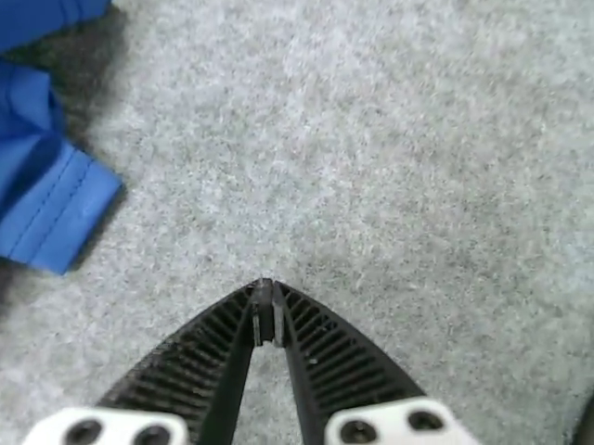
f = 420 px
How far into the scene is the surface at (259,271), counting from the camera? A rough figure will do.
6 in
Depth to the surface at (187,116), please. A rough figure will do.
6 in
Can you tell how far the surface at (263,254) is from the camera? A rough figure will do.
6 in
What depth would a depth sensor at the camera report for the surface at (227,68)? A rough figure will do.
6 in
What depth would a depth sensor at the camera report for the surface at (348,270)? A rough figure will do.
6 in
